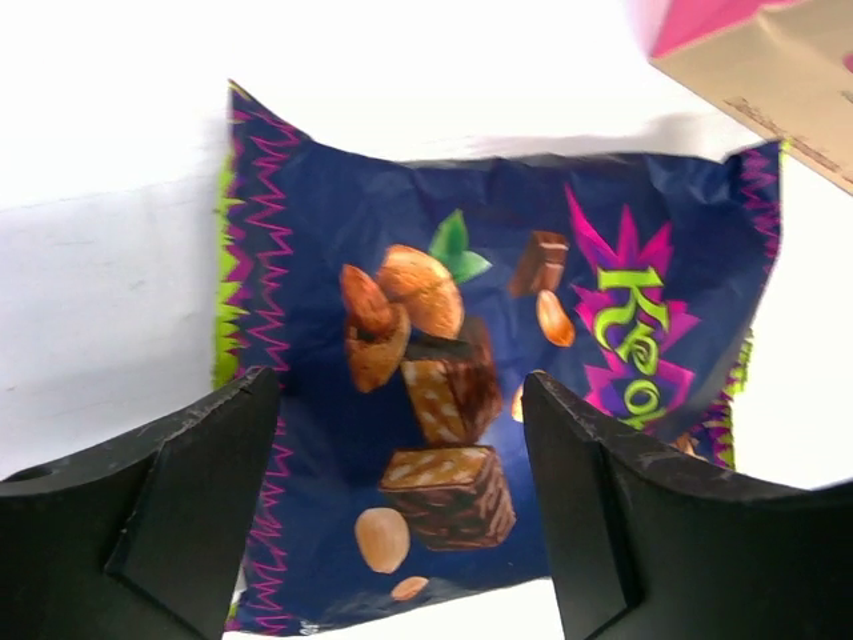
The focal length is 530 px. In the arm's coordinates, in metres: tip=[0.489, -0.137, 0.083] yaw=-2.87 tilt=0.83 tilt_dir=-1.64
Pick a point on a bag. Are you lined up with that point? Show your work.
Bag: at (401, 292)
Where the gripper would land, going straight down: (395, 382)
Error right in the image: about 0.002 m
Error up in the image: about 0.026 m
Image right, in the arm's axes = (cos(yaw), sin(yaw)) = (cos(-2.87), sin(-2.87)) = (-0.963, -0.268)
Image up, in the arm's axes = (-sin(yaw), cos(yaw)) = (0.268, -0.963)
Move = error right * image right + error up * image up = 0.002 * (-0.963, -0.268) + 0.026 * (0.268, -0.963) = (0.005, -0.026) m
New position = tip + move = (0.489, -0.137) + (0.005, -0.026) = (0.494, -0.163) m
Length of the move = sqrt(0.005^2 + (-0.026)^2) = 0.026 m
Lined up (within 0.02 m)? 0.026 >= 0.02, so no
